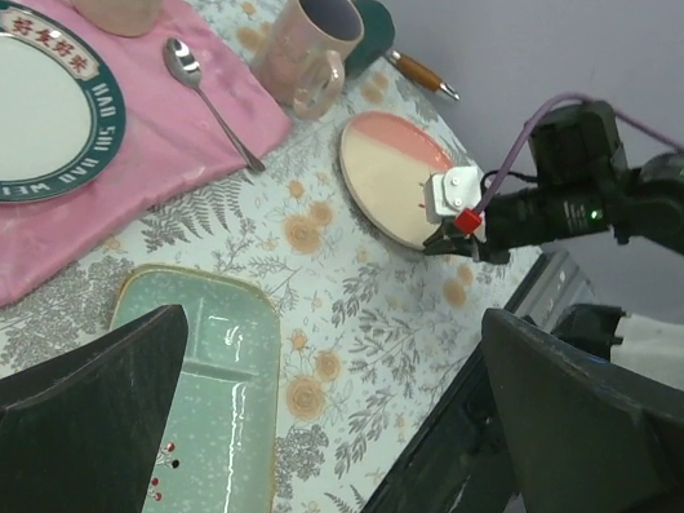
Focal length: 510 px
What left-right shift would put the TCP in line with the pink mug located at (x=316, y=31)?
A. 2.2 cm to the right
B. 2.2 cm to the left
B
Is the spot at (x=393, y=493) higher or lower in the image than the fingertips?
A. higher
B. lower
B
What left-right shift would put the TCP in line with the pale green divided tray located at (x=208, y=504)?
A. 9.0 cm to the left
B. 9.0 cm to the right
A
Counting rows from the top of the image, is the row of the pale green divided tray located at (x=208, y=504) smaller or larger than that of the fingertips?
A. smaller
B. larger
B
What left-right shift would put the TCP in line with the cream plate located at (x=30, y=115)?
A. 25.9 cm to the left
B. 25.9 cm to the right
A
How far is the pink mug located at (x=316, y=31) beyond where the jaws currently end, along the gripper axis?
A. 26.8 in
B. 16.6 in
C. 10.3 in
B
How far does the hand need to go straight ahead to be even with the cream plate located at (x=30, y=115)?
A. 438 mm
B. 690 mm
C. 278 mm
C
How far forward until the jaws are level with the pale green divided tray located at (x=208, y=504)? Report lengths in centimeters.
1.1 cm
